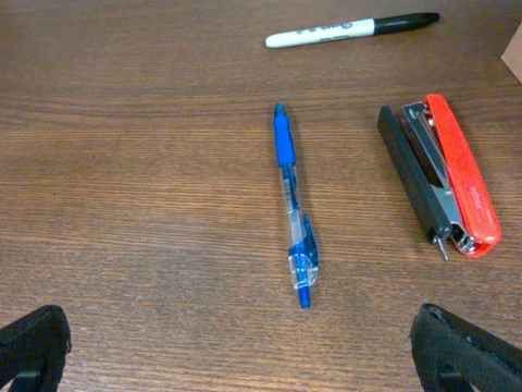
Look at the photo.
- Which of the image's two halves, right or left, should you print if you want the stapler in the print?
- right
- Should a hand pushing the stapler toward the gripper rest on its left side, camera's view?
- no
